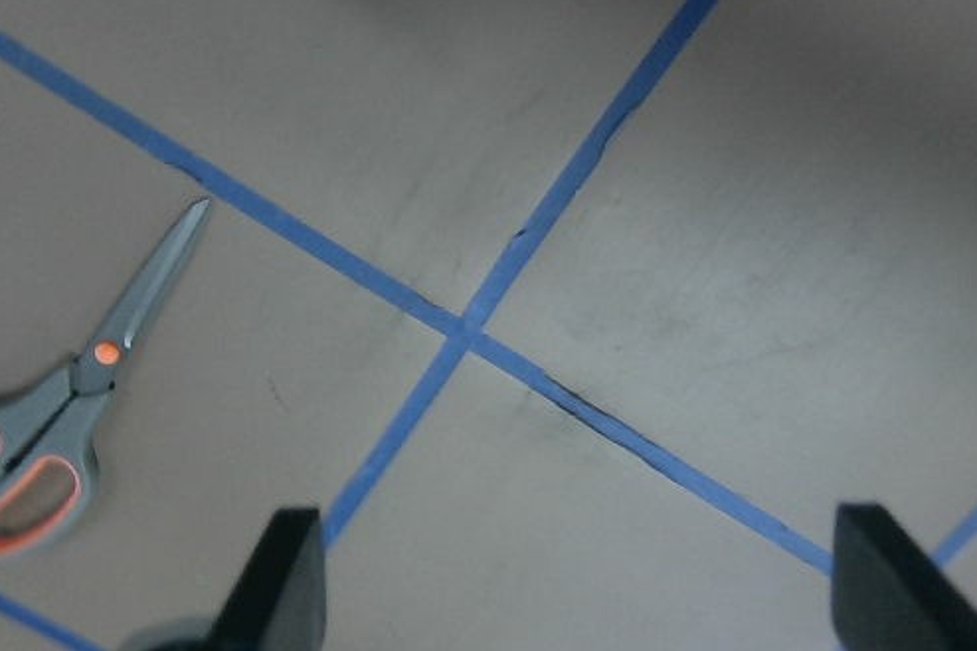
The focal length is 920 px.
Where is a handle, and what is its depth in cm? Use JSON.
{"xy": [46, 491], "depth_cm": 40.1}
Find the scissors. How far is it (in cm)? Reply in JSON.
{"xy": [18, 452], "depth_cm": 39.0}
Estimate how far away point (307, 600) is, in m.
0.14
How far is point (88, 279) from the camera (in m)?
0.38
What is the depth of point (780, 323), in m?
0.37
